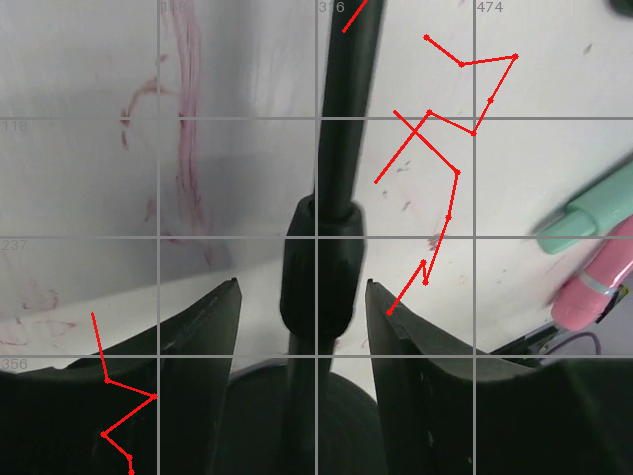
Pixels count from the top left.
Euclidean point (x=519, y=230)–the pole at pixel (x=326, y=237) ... 0.237 metres
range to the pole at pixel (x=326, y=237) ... 0.101 metres
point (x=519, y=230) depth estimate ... 0.286 metres
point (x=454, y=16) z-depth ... 0.135 metres
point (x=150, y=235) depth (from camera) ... 0.130 metres
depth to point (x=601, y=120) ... 0.241 metres
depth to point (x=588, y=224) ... 0.281 metres
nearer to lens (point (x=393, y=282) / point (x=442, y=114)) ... Point (x=442, y=114)
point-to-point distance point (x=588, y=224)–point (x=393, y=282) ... 0.163 metres
